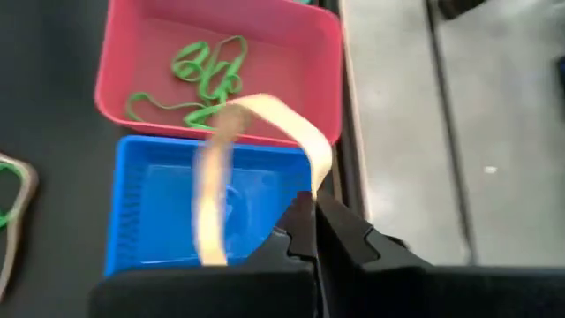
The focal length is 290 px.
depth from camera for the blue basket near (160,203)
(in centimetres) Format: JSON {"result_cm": 25.0}
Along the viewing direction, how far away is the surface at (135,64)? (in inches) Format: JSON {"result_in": 10.1}
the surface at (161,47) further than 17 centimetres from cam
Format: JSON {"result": true}
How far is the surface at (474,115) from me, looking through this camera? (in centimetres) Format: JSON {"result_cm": 158.8}
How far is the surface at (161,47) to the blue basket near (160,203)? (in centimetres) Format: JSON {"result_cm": 14.3}
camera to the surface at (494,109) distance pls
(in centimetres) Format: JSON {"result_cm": 165.9}
